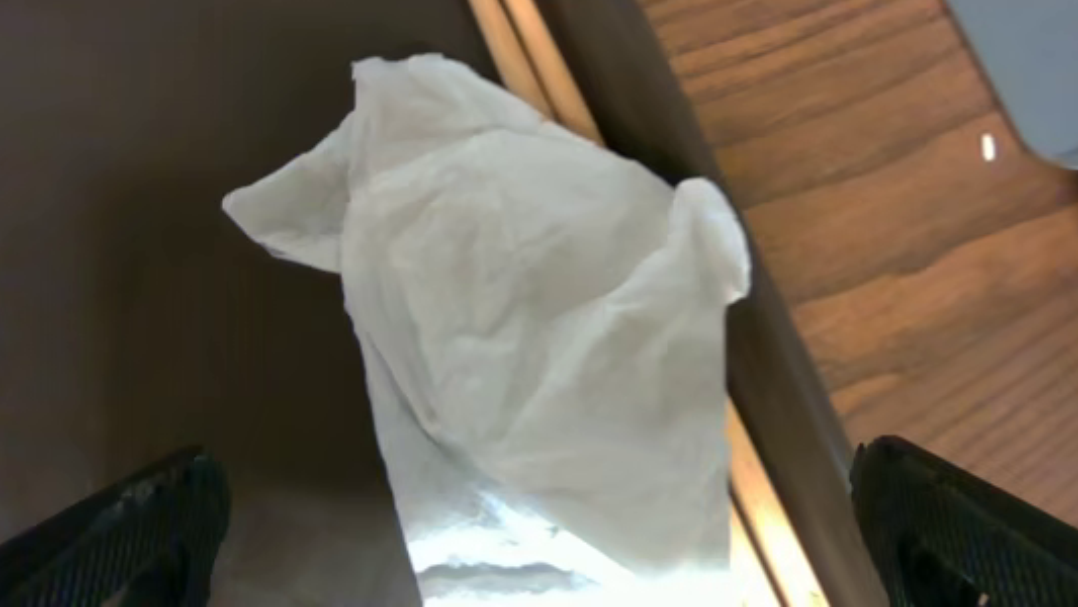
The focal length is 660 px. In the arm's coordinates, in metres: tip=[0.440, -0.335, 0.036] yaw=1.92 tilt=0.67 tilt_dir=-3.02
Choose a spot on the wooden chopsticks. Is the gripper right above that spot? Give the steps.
Wooden chopsticks: at (496, 1)
Spot straight below the gripper: (527, 465)
Gap right in the picture ≈ -0.005 m
Gap up in the picture ≈ 0.091 m
Picture right, in the arm's axes = (cos(yaw), sin(yaw)) = (cos(1.92), sin(1.92)) = (-0.342, 0.940)
Picture up, in the arm's axes = (-sin(yaw), cos(yaw)) = (-0.940, -0.342)
Move = gap right · picture right + gap up · picture up = -0.005 · (-0.342, 0.940) + 0.091 · (-0.940, -0.342) = (-0.084, -0.036) m
New position = tip + move = (0.440, -0.335) + (-0.084, -0.036) = (0.356, -0.371) m
Distance to move = √((-0.084)² + (-0.036)²) = 0.091 m
Lined up (within 0.02 m)? 0.091 ≥ 0.02, so no
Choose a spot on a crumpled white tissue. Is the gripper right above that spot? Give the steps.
Crumpled white tissue: at (520, 324)
Spot straight below the gripper: (527, 465)
Gap right in the picture ≈ -0.001 m
Gap up in the picture ≈ 0.022 m
Picture right, in the arm's axes = (cos(yaw), sin(yaw)) = (cos(1.92), sin(1.92)) = (-0.342, 0.940)
Picture up, in the arm's axes = (-sin(yaw), cos(yaw)) = (-0.940, -0.342)
Move = gap right · picture right + gap up · picture up = -0.001 · (-0.342, 0.940) + 0.022 · (-0.940, -0.342) = (-0.020, -0.008) m
New position = tip + move = (0.440, -0.335) + (-0.020, -0.008) = (0.420, -0.343) m
Distance to move = √((-0.020)² + (-0.008)²) = 0.022 m
Lined up (within 0.02 m)? 0.022 ≥ 0.02, so no
